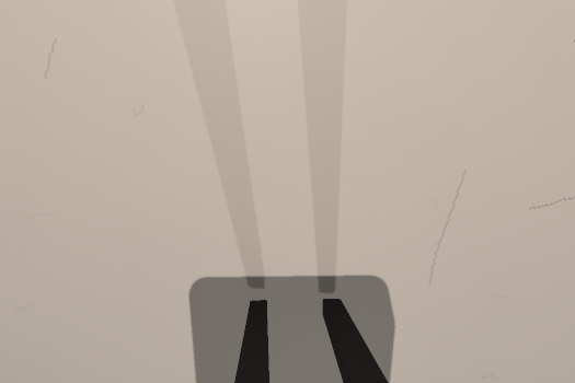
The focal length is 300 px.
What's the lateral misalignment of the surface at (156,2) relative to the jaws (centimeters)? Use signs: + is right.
-4.1
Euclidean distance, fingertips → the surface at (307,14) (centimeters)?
8.9
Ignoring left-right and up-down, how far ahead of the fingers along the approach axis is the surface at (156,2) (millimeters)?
8
